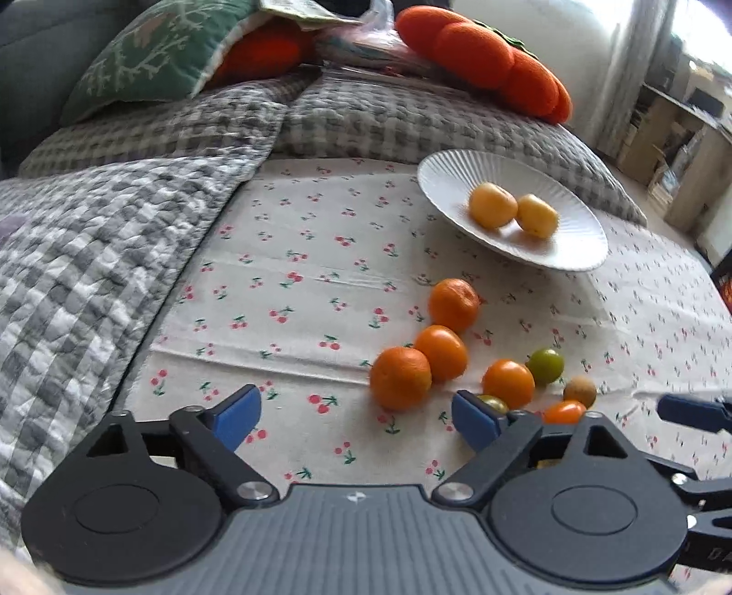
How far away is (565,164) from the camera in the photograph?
0.39m

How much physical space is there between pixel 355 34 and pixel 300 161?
374 millimetres

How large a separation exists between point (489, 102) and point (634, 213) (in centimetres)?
30.9

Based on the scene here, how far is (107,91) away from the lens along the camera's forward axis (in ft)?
1.08

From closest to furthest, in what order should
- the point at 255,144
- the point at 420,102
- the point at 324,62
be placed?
the point at 255,144 → the point at 420,102 → the point at 324,62

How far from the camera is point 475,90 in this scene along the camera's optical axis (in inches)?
18.31

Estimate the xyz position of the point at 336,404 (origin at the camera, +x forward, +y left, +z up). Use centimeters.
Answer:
(20.4, 1.2, -5.5)

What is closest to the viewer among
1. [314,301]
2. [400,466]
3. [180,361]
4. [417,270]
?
[400,466]

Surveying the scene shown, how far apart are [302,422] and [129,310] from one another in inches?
5.63

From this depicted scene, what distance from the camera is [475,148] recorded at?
39.0 centimetres

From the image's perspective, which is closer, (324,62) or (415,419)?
(415,419)

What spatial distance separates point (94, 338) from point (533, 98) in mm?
635

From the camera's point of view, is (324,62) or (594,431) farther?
(324,62)

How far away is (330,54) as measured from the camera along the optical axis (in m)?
0.51

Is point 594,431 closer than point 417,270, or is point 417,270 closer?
point 594,431

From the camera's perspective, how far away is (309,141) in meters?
0.38

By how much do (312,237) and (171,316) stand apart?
141 mm

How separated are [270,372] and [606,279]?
362 mm

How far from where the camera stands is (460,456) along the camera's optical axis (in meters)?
0.19

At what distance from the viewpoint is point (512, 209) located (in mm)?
296

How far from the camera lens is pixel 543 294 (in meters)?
0.28

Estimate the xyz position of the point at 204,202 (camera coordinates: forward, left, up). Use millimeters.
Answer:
(272, 134, 99)

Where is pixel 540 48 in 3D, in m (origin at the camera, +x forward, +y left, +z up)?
(1.473, -1.223, 1.747)
